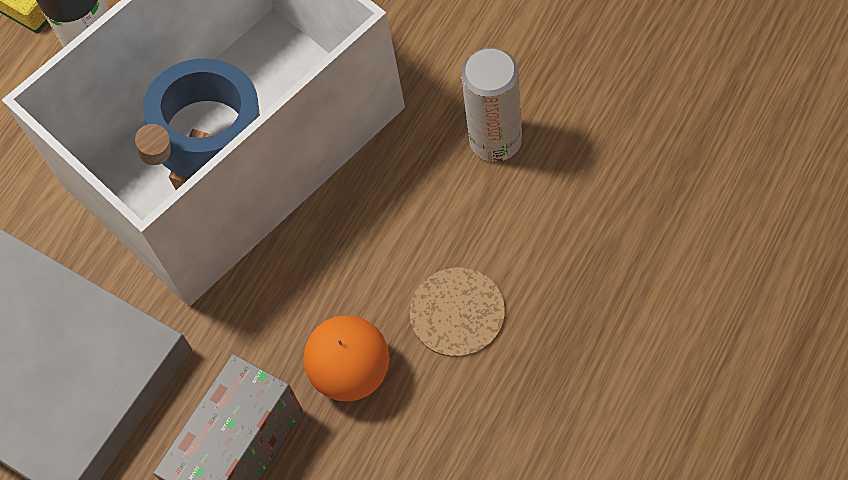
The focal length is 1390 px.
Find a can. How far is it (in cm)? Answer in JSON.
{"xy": [492, 103], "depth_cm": 128.5}
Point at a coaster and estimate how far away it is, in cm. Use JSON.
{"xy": [457, 312], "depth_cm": 132.1}
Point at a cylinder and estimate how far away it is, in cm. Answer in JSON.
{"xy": [153, 144], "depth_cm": 126.8}
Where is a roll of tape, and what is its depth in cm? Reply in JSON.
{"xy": [198, 88], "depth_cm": 136.1}
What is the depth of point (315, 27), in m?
1.433
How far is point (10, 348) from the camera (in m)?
1.308
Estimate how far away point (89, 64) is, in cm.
132.1
